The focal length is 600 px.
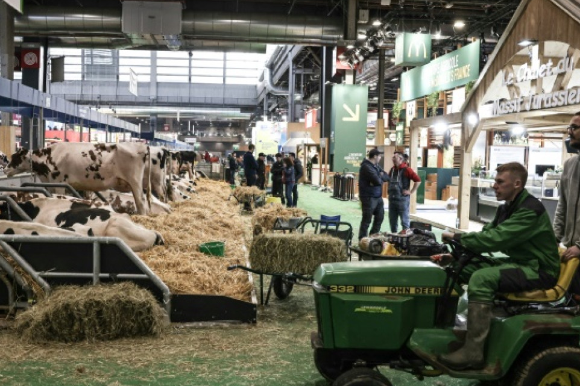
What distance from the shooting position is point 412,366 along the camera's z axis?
3.83 meters

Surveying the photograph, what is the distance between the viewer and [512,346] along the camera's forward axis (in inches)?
143

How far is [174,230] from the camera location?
967 cm

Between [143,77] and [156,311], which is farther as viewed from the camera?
[143,77]

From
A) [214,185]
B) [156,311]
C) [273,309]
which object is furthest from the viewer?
[214,185]

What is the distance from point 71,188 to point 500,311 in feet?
25.1

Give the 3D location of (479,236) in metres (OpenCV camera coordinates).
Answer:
(1.18, 0.28, 3.77)

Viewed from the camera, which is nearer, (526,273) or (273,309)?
(526,273)

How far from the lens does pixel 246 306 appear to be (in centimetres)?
590

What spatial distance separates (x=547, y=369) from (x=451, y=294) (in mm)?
701

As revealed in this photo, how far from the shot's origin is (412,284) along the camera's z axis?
387 cm

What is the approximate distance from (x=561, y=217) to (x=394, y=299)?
1.98m

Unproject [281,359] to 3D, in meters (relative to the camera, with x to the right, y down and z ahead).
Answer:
(-0.07, 1.39, 4.99)

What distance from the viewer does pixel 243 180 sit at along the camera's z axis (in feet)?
91.1

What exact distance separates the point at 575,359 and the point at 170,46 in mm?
20504

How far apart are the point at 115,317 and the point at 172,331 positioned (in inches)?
22.5

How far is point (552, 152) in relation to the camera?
2171 centimetres

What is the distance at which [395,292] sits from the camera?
3.85 m

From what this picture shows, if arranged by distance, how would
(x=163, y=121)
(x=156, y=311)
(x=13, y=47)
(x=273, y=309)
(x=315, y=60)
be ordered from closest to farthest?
(x=156, y=311), (x=273, y=309), (x=13, y=47), (x=315, y=60), (x=163, y=121)

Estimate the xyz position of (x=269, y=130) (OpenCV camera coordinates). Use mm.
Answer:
(-1351, -3995, 38672)

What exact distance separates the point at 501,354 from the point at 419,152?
26753 mm

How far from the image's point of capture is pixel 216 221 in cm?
1154

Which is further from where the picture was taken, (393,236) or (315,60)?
(315,60)
